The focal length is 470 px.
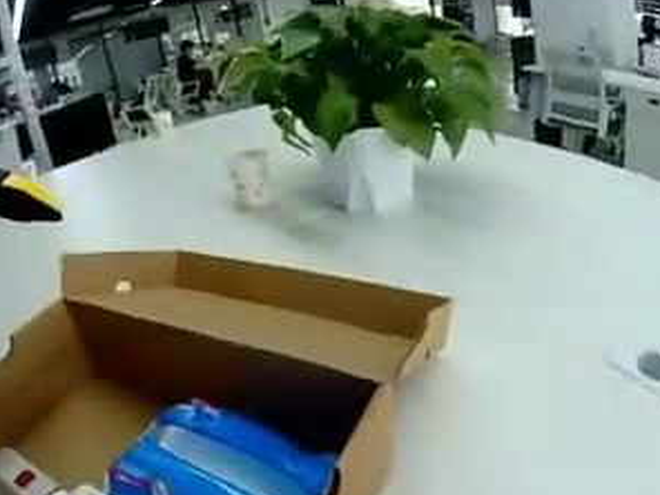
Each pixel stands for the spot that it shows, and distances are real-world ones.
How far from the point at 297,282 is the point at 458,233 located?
0.27 meters

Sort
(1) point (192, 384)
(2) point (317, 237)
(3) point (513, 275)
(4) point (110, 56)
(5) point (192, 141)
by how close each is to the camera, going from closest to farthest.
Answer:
(1) point (192, 384) → (3) point (513, 275) → (2) point (317, 237) → (5) point (192, 141) → (4) point (110, 56)

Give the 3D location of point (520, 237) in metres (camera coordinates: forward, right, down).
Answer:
(0.588, 0.252, -0.019)

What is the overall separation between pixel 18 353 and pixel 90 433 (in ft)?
0.30

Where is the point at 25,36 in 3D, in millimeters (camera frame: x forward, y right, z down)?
(4798, -3744, -2958)

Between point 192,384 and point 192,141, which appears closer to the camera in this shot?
point 192,384

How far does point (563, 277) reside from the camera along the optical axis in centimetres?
49.3

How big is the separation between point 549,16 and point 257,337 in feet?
18.90

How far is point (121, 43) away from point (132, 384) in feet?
20.78

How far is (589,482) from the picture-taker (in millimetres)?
257

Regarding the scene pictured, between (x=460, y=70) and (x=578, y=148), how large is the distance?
9.836 ft

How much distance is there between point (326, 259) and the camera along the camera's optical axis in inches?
22.47

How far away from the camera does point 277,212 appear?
73.0 centimetres

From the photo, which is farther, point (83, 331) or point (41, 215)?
point (83, 331)

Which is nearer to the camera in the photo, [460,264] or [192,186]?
[460,264]

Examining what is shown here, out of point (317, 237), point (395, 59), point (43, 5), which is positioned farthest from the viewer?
point (43, 5)

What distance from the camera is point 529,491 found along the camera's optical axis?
26.0cm

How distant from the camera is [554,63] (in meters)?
2.91

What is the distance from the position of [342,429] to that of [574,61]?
11.174 ft

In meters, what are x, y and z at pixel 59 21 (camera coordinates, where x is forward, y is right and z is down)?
(4.874, -3.268, -3.098)

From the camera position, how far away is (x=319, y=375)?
0.26 m

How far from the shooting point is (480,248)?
567mm

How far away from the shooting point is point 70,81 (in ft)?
16.73
